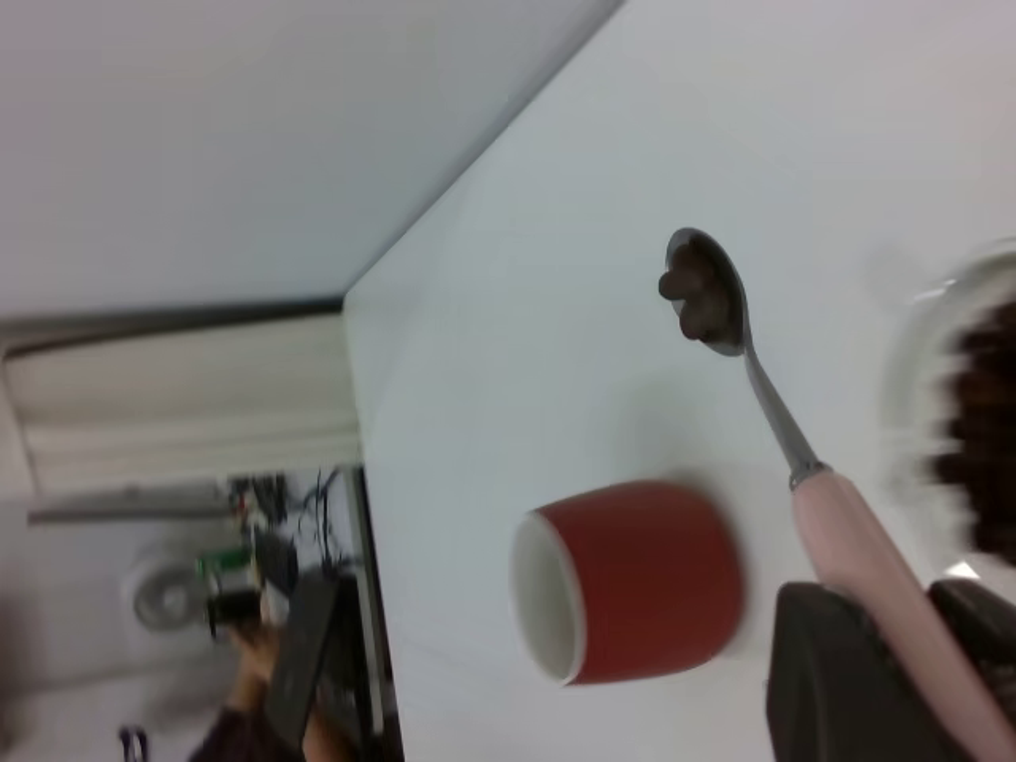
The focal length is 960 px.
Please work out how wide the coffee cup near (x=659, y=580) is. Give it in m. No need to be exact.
approximately 0.11 m
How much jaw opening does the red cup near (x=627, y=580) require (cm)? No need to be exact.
approximately 11 cm
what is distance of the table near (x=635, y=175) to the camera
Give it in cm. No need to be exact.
approximately 48 cm
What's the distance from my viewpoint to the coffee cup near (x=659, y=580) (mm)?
approximately 419 mm
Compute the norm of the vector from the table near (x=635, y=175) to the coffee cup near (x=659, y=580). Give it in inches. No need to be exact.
approximately 8 in
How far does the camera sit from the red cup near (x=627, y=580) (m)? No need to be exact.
approximately 0.41 m
